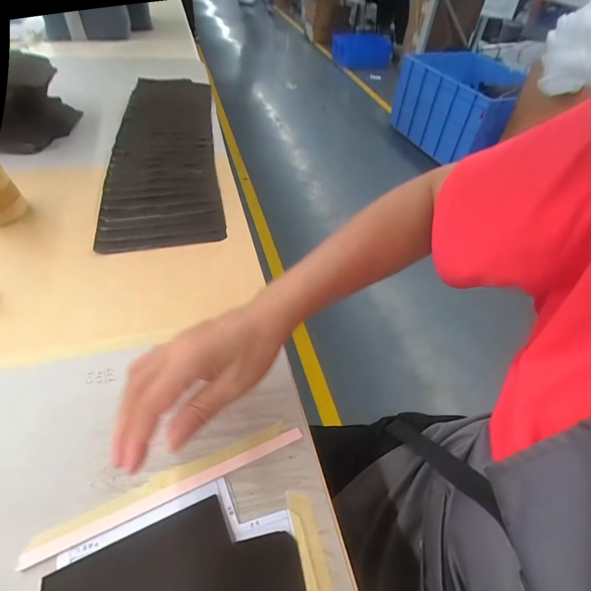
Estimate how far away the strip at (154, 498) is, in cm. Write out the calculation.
Edge pixels: (16, 563), (299, 429)
Real size ≈ 25.2 cm
Size in pixels = sqrt((299 - 16)^2 + (563 - 429)^2) = 313 px
Focal length ≈ 350 px
Depth = focal length * real size / size in pixels = 350 * 25.2 / 313 = 28.2 cm
